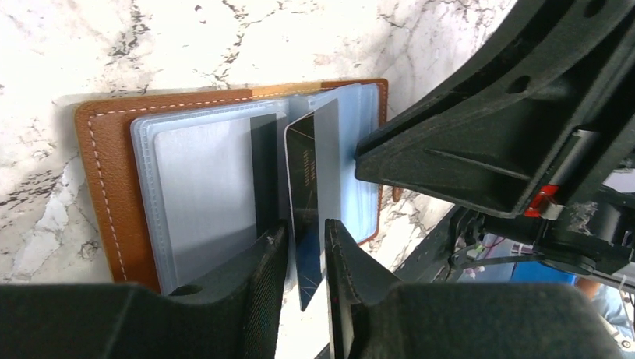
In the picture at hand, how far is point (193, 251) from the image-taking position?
12.1 cm

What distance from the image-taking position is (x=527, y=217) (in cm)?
37.1

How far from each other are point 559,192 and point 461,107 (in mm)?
63

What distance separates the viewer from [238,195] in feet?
0.423

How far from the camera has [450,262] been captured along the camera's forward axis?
0.371 m

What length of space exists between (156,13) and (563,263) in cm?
41.1

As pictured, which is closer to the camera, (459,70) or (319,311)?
(459,70)

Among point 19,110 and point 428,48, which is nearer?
point 19,110

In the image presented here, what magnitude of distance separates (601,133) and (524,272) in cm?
79.3

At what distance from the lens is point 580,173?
14.6cm

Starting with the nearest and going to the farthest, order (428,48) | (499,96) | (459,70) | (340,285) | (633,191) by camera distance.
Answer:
(340,285), (499,96), (459,70), (428,48), (633,191)

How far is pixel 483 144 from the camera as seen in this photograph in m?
0.155

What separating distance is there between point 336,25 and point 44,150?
0.126 meters

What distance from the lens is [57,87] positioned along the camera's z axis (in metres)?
0.090

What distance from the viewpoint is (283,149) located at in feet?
0.458

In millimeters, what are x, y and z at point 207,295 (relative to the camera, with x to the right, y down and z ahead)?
(-22, 23, 68)

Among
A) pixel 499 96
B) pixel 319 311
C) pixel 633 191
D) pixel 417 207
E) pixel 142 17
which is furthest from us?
pixel 633 191

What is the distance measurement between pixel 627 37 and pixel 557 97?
2.7 cm

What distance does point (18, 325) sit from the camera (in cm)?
3.1

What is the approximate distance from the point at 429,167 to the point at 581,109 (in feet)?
0.209

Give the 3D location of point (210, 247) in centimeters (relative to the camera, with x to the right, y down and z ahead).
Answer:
(-4.0, 2.5, 12.5)

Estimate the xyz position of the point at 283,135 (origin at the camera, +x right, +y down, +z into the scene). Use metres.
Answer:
(-0.014, -0.018, 0.137)

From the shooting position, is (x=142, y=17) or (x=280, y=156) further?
(x=280, y=156)
